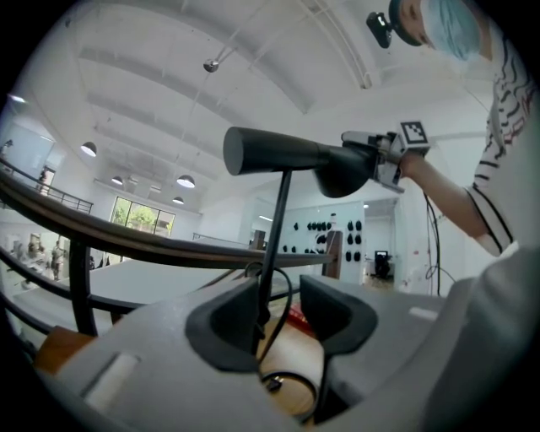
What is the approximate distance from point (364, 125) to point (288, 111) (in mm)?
1775

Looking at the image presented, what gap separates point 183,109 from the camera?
7.496 feet

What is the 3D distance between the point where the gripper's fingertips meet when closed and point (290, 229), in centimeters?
437.0

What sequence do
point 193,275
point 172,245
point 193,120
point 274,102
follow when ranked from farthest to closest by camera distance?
point 193,120 → point 274,102 → point 193,275 → point 172,245

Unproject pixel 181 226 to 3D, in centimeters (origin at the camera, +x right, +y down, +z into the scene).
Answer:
(-493.6, 68.8, 578.4)

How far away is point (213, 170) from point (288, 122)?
3820 millimetres

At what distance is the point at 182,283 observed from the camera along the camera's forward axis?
1368 millimetres

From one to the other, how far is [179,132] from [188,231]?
16.078ft

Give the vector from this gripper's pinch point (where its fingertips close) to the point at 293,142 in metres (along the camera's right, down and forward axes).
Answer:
(0.014, -0.144, 0.038)

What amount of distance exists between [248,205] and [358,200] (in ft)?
10.012

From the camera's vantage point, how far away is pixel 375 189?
9.292 ft

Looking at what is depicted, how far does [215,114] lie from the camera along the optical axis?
2.552m

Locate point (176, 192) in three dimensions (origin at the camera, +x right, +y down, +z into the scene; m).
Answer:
(-5.262, -1.103, 5.724)

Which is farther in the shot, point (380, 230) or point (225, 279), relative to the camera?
point (380, 230)

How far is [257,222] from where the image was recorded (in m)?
4.647

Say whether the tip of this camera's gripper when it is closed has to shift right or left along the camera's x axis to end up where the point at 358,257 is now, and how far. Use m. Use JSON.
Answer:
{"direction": "right", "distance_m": 2.056}

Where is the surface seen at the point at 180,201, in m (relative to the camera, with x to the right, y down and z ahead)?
(-4.629, -0.595, 5.301)

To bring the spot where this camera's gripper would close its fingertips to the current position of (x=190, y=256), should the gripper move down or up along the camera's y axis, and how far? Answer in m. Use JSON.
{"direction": "down", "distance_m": 0.085}

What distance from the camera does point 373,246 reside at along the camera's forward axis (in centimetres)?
493.4

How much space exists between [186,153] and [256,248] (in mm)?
4419

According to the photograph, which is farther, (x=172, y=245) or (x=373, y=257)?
(x=373, y=257)

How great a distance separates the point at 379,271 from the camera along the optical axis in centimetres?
442.6

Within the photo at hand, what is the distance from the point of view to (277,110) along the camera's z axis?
7.879ft

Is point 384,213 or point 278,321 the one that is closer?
point 278,321

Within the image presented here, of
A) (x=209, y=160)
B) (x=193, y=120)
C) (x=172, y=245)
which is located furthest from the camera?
(x=209, y=160)

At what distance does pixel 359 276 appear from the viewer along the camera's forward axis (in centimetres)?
261.9

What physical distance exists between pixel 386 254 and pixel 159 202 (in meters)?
11.018
